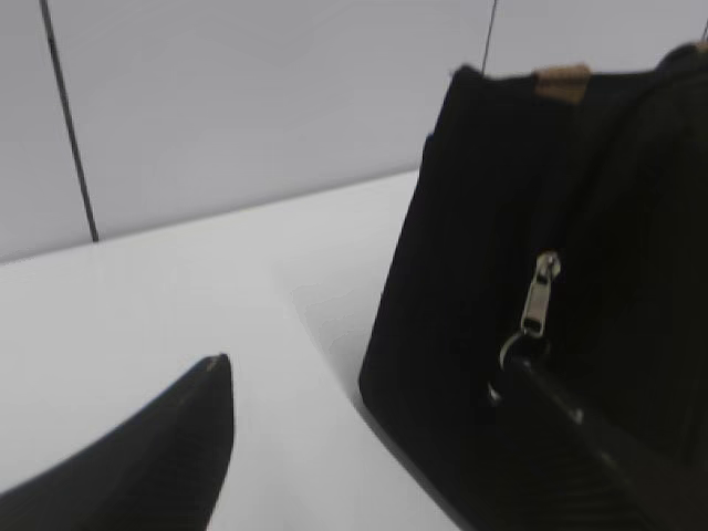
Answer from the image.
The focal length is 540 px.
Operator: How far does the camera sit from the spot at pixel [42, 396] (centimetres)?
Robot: Approximately 32.8 centimetres.
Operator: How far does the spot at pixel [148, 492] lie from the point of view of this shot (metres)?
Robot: Approximately 0.078 metres.
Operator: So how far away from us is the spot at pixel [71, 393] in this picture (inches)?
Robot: Approximately 13.1 inches.
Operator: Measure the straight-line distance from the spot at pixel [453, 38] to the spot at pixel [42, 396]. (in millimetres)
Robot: Approximately 477 millimetres.
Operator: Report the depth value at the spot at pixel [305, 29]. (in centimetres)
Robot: Approximately 46.0 centimetres.
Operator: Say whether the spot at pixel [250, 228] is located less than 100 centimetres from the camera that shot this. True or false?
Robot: True.
